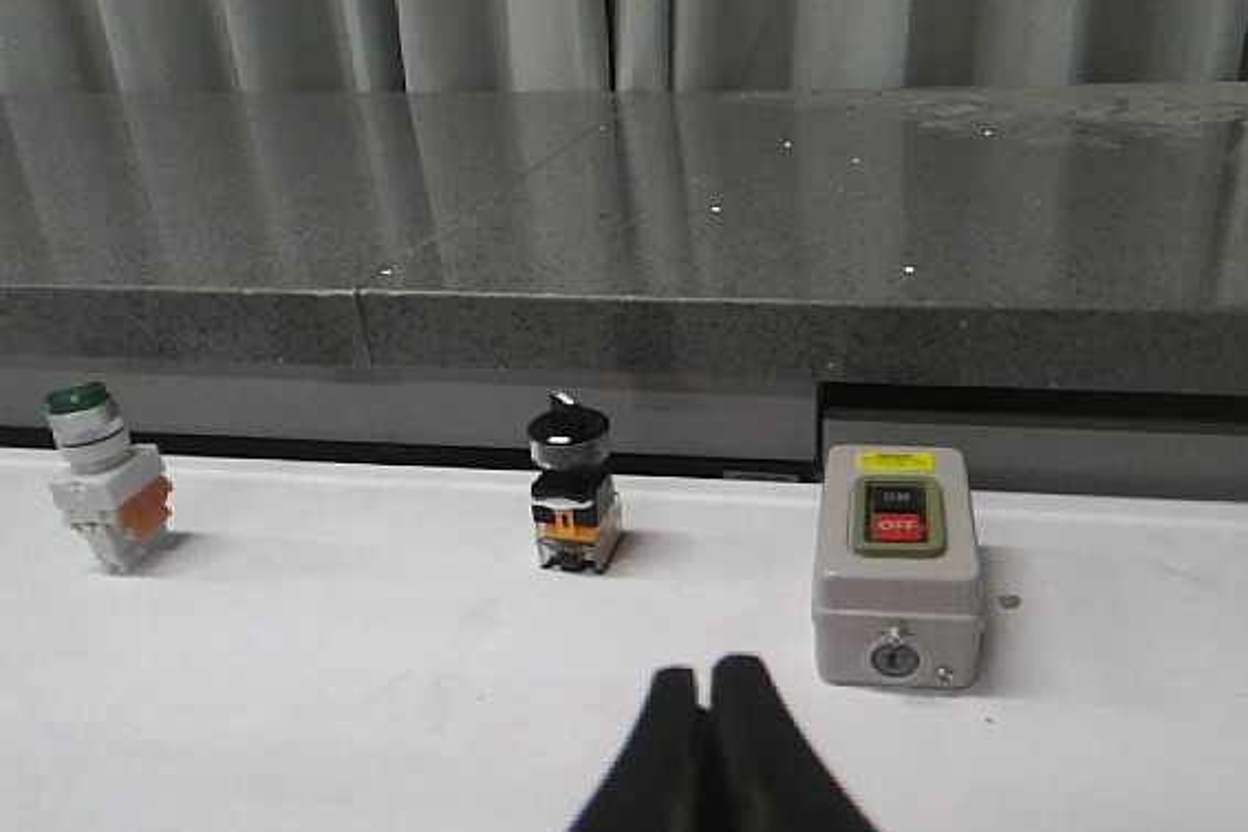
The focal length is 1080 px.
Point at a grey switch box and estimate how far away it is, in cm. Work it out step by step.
Location: (898, 590)
Opposite edges: (814, 567), (980, 567)
Span in pixels = 980 - 814 = 166 px
Actual span ≈ 5.6 cm
Distance from the camera = focal length × actual span / span in pixels = 1080 × 5.6 / 166 = 36.4 cm
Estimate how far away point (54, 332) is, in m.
0.566
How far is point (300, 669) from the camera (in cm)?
41.7
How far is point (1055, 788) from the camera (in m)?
0.348
